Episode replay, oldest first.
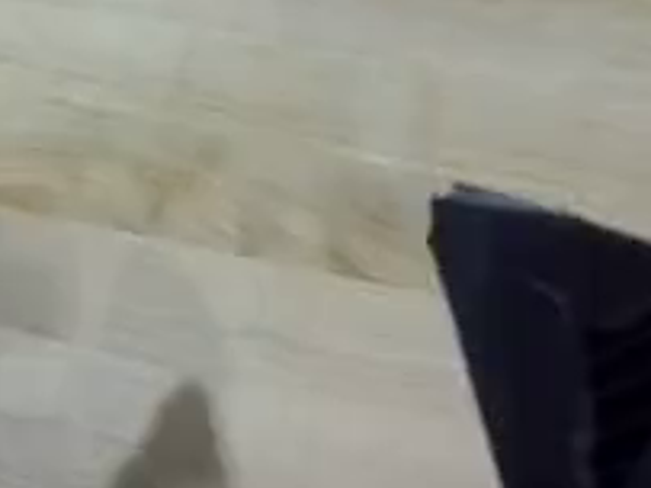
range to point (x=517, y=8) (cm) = 48
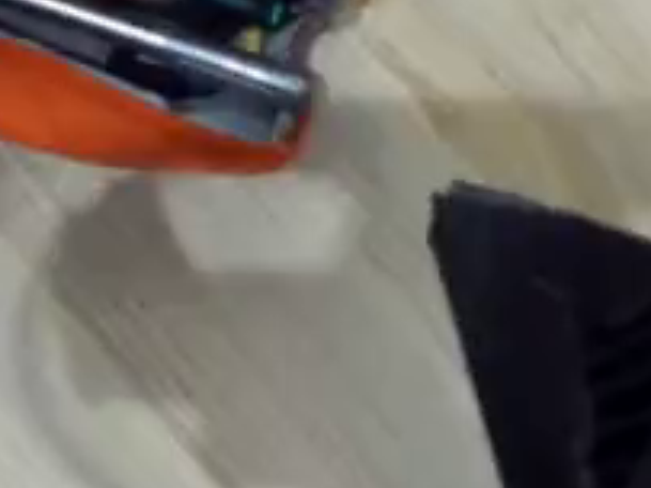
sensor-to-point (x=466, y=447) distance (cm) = 41
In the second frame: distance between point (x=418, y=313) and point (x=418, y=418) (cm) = 4
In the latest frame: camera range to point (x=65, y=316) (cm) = 40
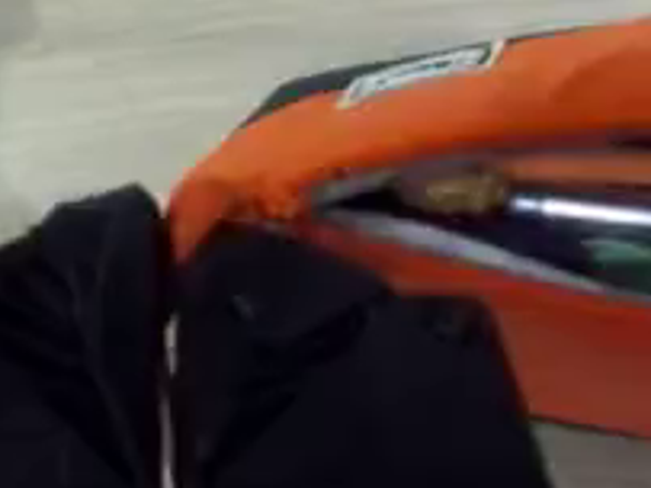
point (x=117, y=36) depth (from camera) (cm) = 34
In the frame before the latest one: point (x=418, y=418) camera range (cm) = 41
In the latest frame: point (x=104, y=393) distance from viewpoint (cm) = 13
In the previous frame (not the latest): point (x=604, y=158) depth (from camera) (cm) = 40
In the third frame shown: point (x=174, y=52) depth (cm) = 34
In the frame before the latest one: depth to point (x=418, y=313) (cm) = 41
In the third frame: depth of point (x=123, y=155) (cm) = 34
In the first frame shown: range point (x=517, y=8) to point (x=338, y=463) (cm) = 19
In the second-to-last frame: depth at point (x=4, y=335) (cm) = 40
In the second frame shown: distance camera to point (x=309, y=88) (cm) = 35
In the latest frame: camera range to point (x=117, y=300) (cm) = 15
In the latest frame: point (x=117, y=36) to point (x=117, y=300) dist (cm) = 21
